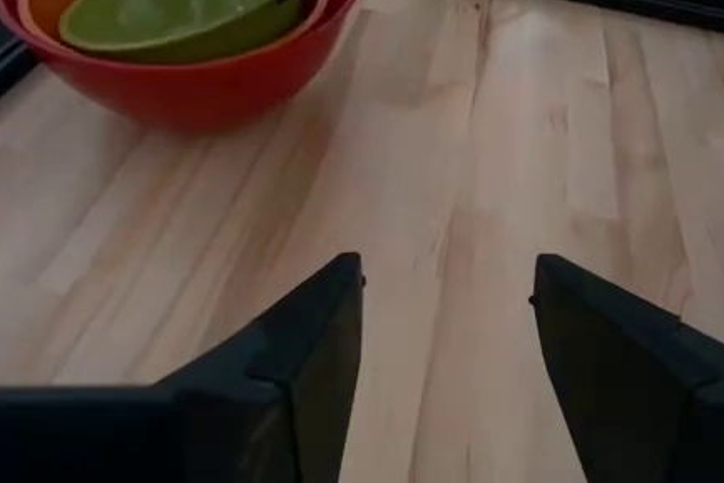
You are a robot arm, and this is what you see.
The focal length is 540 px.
Operator: Could you tell me the side and height adjustment to line the gripper up with the red bowl seen at (193, 74)?
Robot: 5.9 in left, 0.3 in up
Operator: the yellow-green bowl seen at (176, 12) less than 20 in from the end effector fingertips
True or false?
Robot: True
Operator: Would moving the gripper 7.7 in in its pointing direction leave it still before the red bowl seen at (193, 74)? True or false?
Robot: True
